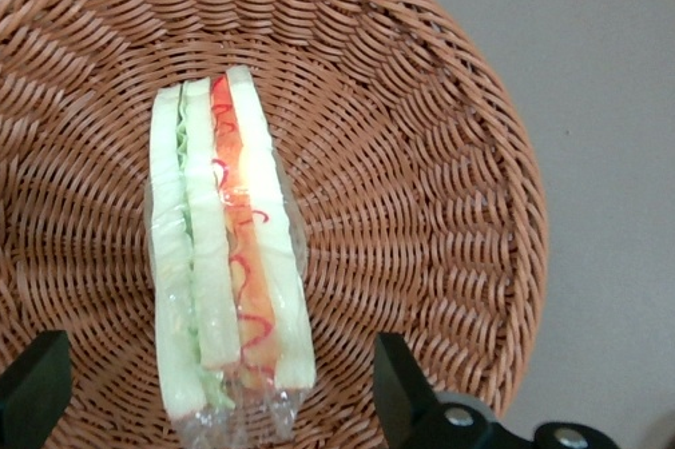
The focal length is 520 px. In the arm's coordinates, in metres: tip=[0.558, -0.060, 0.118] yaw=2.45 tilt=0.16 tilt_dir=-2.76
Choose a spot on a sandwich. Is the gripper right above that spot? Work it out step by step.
Sandwich: at (223, 262)
Going straight down, the gripper lands at: (225, 338)
Offset right in the image ≈ -0.001 m
Offset up in the image ≈ 0.023 m
Image right, in the arm's axes = (cos(yaw), sin(yaw)) = (cos(2.45), sin(2.45)) = (-0.770, 0.638)
Image up, in the arm's axes = (-sin(yaw), cos(yaw)) = (-0.638, -0.770)
Move = offset right × image right + offset up × image up = -0.001 × (-0.770, 0.638) + 0.023 × (-0.638, -0.770) = (-0.014, -0.018) m
Target = tip + move = (0.558, -0.060) + (-0.014, -0.018) = (0.544, -0.078) m
Length of the move = √((-0.014)² + (-0.018)²) = 0.023 m
Lined up (within 0.02 m)? 0.023 ≥ 0.02, so no
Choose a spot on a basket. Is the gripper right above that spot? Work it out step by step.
Basket: at (7, 182)
Going straight down, the gripper lands at: (225, 338)
Offset right in the image ≈ -0.107 m
Offset up in the image ≈ 0.049 m
Image right, in the arm's axes = (cos(yaw), sin(yaw)) = (cos(2.45), sin(2.45)) = (-0.770, 0.638)
Image up, in the arm's axes = (-sin(yaw), cos(yaw)) = (-0.638, -0.770)
Move = offset right × image right + offset up × image up = -0.107 × (-0.770, 0.638) + 0.049 × (-0.638, -0.770) = (0.051, -0.106) m
Target = tip + move = (0.558, -0.060) + (0.051, -0.106) = (0.609, -0.166) m
Length of the move = √(0.051² + (-0.106)²) = 0.118 m
Lined up (within 0.02 m)? 0.118 ≥ 0.02, so no
